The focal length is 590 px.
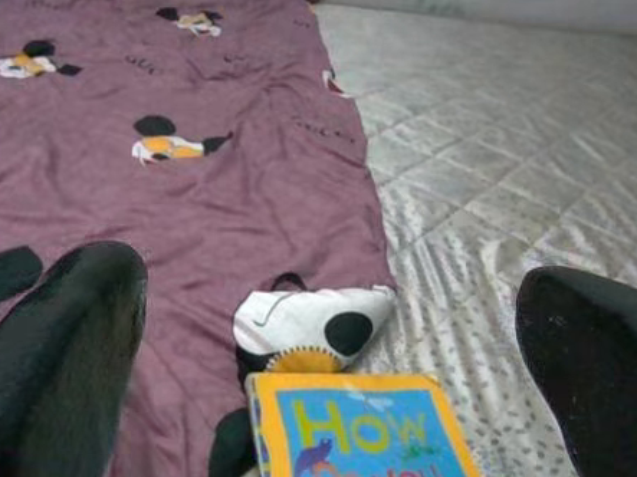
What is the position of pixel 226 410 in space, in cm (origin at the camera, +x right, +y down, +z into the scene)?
(-6.6, 12.3, 41.7)

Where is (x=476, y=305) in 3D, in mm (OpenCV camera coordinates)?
(160, 68, 601)

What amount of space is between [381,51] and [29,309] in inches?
46.78

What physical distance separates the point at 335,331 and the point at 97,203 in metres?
0.307

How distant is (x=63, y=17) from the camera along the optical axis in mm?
1007

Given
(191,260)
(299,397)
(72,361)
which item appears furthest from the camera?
(191,260)

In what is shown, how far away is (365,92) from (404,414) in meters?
0.664

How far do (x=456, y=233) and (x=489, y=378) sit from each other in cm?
21.9

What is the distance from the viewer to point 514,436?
0.478 m

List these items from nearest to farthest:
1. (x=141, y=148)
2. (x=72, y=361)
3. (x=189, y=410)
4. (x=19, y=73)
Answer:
(x=72, y=361) < (x=189, y=410) < (x=141, y=148) < (x=19, y=73)

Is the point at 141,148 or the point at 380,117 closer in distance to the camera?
the point at 141,148

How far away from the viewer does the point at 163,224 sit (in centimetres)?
59.8

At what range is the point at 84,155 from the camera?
2.283ft

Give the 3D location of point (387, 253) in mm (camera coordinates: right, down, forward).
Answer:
(75, 17, 651)

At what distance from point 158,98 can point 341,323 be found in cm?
50.8

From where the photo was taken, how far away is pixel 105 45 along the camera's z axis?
0.945m

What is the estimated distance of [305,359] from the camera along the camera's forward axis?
0.469 meters

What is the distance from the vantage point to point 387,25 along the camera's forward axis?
1323 millimetres

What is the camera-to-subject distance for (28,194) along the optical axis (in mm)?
616

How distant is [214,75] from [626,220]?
628 mm

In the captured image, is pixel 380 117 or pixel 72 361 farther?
pixel 380 117

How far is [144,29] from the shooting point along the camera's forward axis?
101.4 centimetres

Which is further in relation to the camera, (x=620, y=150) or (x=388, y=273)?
(x=620, y=150)
